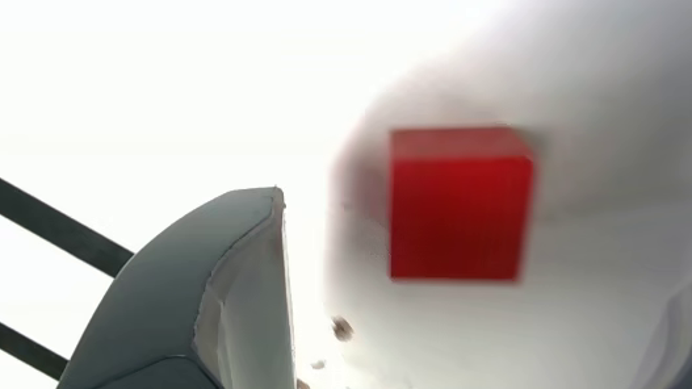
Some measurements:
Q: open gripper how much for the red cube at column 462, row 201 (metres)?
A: Around 0.040 metres, I'd say.
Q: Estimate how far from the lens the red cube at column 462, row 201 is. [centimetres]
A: I'd say 14.8 centimetres.
